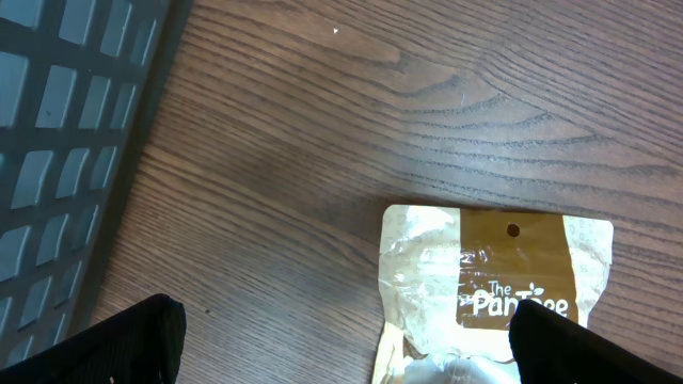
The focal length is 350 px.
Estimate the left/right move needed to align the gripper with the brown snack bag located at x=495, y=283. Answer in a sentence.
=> My estimate is 8.5 centimeters right.
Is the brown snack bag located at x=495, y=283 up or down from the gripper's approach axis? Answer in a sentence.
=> It's down.
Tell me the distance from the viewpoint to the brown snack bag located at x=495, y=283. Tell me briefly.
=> 18.9 centimeters, roughly.
